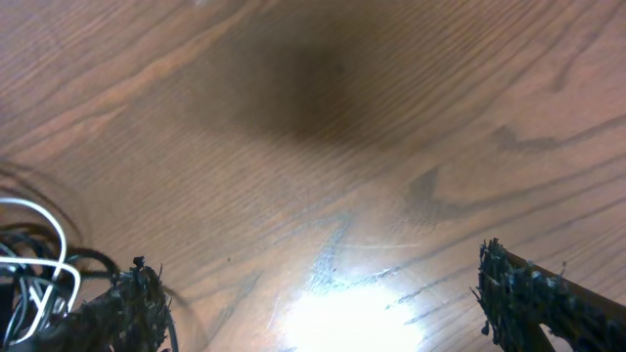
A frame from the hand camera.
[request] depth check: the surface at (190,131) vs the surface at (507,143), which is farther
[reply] surface at (190,131)
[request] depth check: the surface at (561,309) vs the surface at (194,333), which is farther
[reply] surface at (194,333)
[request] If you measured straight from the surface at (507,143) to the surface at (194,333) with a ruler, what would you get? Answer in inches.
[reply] 11.0
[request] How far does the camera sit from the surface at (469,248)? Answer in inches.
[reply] 8.9
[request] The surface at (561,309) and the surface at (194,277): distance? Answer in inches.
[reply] 9.7
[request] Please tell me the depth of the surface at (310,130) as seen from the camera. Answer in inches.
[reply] 9.7
